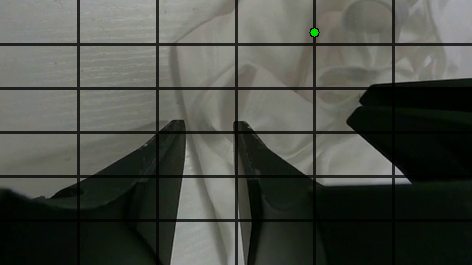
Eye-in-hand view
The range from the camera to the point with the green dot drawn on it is 170 mm.
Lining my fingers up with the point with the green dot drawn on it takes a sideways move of 52 mm to the right.
